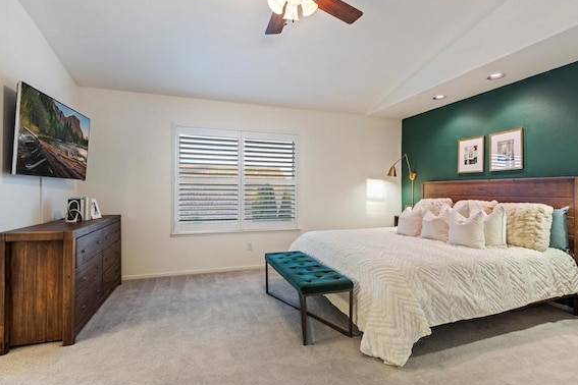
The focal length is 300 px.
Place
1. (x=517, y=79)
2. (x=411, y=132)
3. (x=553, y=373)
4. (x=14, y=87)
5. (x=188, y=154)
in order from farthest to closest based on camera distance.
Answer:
1. (x=411, y=132)
2. (x=188, y=154)
3. (x=517, y=79)
4. (x=14, y=87)
5. (x=553, y=373)

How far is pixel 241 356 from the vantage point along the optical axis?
7.16ft

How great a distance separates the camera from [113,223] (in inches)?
139

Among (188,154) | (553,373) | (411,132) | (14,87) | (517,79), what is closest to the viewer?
(553,373)

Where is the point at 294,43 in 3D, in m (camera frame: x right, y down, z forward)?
(0.06, -1.63, 3.28)

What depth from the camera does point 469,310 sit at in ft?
7.71

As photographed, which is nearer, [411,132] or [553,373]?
[553,373]

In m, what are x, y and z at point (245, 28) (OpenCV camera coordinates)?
(-0.44, -1.64, 3.01)

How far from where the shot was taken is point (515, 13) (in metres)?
2.72

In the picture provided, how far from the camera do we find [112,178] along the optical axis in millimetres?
4003

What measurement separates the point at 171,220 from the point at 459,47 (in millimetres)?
4121

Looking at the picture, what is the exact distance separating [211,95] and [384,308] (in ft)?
11.5

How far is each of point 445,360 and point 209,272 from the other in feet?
10.4

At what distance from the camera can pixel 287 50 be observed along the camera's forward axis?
3.40m

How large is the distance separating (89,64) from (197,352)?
10.8ft

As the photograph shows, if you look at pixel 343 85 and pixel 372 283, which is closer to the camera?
pixel 372 283

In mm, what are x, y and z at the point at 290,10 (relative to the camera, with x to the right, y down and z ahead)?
(8, -1269, 2099)

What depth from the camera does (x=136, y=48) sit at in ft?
10.4

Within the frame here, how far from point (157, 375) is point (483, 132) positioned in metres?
4.36

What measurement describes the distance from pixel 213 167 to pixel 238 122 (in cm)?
77

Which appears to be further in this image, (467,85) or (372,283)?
(467,85)

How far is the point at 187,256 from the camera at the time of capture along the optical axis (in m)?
4.30

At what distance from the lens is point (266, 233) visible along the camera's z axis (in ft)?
15.4
